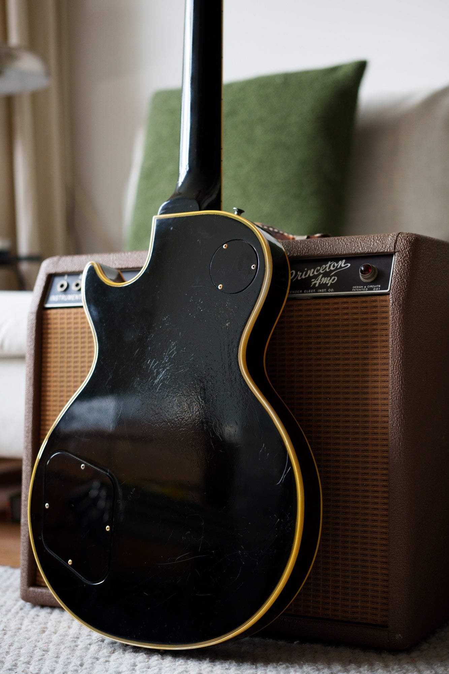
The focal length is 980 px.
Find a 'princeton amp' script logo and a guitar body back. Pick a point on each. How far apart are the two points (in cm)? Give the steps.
'princeton amp' script logo: pixel (321, 273), depth ~ 104.9 cm
Guitar body back: pixel (181, 450), depth ~ 99.9 cm
Gap in the image plane ~ 23.6 cm
Depth gap = 104.9 - 99.9 = 5.0 cm
Straight-line distance = sqrt(gap in the image plane**2 + depth gap**2) = sqrt(23.6**2 + 5.0**2) = 24.1 cm
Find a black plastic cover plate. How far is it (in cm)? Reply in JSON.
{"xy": [77, 515], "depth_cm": 103.7}
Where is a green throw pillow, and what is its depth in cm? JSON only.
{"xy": [264, 149], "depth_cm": 160.1}
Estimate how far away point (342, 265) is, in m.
1.042
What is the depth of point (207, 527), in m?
0.977
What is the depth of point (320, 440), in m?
1.037
